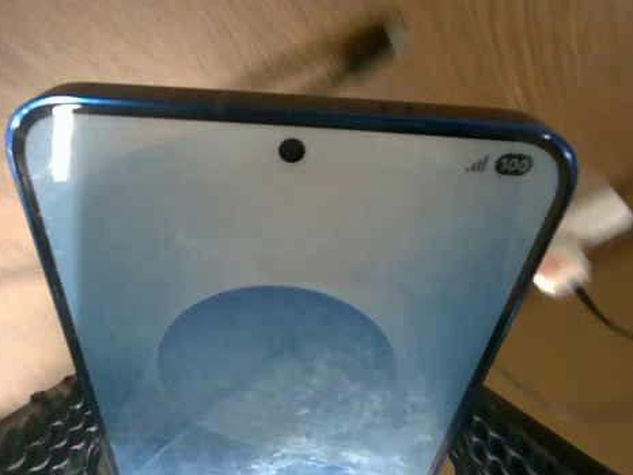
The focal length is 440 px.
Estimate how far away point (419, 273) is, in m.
0.07
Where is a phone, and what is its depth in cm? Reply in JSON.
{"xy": [294, 239], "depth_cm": 6.3}
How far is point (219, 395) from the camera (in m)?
0.08
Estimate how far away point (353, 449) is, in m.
0.09
